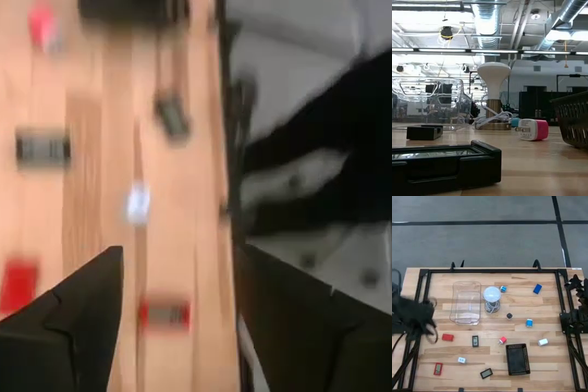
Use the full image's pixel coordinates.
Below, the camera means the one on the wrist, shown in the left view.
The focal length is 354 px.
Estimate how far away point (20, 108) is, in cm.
43.3
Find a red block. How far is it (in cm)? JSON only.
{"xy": [19, 285], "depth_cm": 39.1}
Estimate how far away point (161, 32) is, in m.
0.53
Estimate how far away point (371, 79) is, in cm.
64.0
